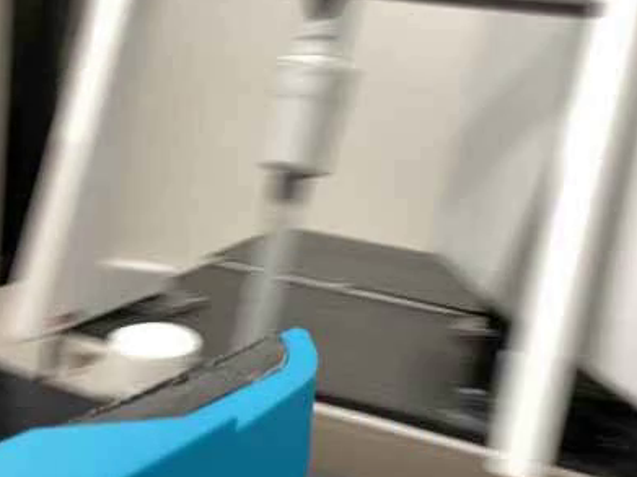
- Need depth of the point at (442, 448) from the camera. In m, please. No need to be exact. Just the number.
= 0.37
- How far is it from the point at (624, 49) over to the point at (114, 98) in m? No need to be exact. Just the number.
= 0.27
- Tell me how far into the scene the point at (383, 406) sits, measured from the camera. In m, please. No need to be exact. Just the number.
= 0.39
